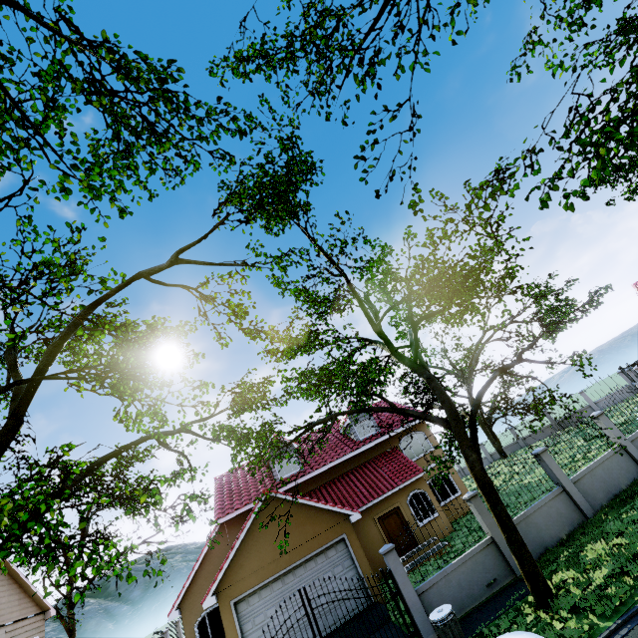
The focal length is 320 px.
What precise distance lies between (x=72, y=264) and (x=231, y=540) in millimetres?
18070

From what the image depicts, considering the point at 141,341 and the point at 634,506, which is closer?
the point at 141,341

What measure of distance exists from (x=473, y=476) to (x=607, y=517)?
5.58 metres

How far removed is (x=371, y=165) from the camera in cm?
629

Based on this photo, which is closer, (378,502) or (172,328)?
(172,328)

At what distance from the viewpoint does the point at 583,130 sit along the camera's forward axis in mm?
4949

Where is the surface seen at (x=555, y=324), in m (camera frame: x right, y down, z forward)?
(10.21, 0.24, 13.76)

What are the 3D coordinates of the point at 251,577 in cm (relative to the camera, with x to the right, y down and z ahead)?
(-274, 1054, 1299)

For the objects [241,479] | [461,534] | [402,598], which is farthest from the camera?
[241,479]

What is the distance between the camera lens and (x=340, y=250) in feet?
34.9

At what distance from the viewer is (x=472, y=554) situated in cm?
1063

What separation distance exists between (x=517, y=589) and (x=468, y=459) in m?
4.11

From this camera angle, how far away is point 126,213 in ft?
22.8

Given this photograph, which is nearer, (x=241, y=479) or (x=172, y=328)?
(x=172, y=328)

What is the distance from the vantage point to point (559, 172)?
21.9ft

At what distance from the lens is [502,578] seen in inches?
408

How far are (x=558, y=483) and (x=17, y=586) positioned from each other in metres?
26.2

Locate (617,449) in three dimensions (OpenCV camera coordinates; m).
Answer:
(12.33, 5.37, 13.17)

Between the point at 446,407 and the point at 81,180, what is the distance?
11521 mm

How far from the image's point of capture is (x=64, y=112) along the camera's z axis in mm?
5859

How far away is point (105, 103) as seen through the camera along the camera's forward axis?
243 inches

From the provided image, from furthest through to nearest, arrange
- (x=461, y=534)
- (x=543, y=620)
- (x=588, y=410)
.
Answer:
(x=588, y=410), (x=461, y=534), (x=543, y=620)

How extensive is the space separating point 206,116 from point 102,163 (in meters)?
2.64
